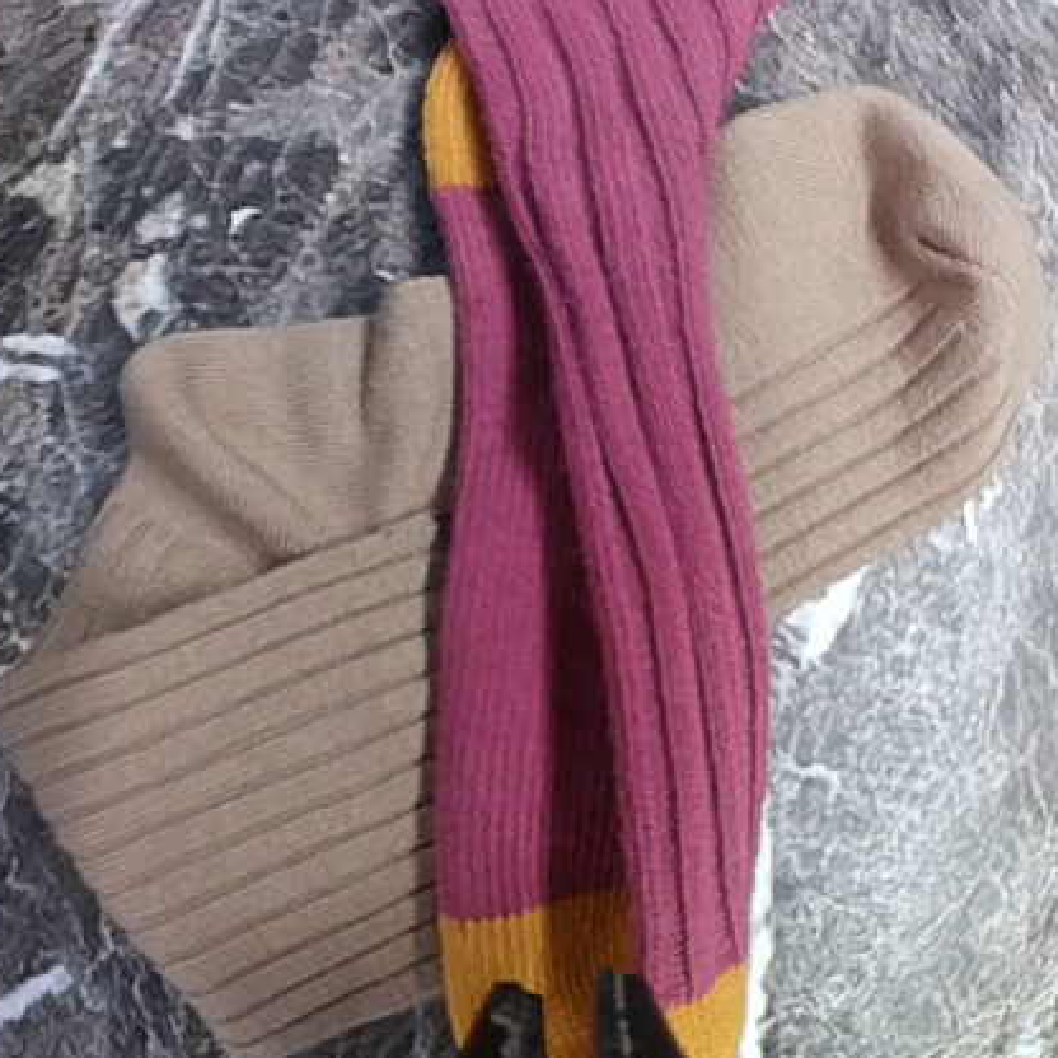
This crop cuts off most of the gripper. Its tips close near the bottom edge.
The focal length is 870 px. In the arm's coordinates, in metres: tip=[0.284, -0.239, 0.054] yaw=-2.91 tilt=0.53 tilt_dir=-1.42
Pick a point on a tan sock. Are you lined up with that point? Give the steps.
Tan sock: at (212, 718)
Spot straight below the gripper: (564, 953)
Error right in the image: about -0.051 m
Error up in the image: about 0.033 m
Image right, in the arm's axes = (cos(yaw), sin(yaw)) = (cos(-2.91), sin(-2.91)) = (-0.973, -0.230)
Image up, in the arm's axes = (-sin(yaw), cos(yaw)) = (0.230, -0.973)
Move = error right * image right + error up * image up = -0.051 * (-0.973, -0.230) + 0.033 * (0.230, -0.973) = (0.057, -0.020) m
New position = tip + move = (0.284, -0.239) + (0.057, -0.020) = (0.341, -0.259) m
Distance to move = sqrt(0.057^2 + (-0.020)^2) = 0.060 m
Lined up (within 0.02 m)? 0.060 >= 0.02, so no
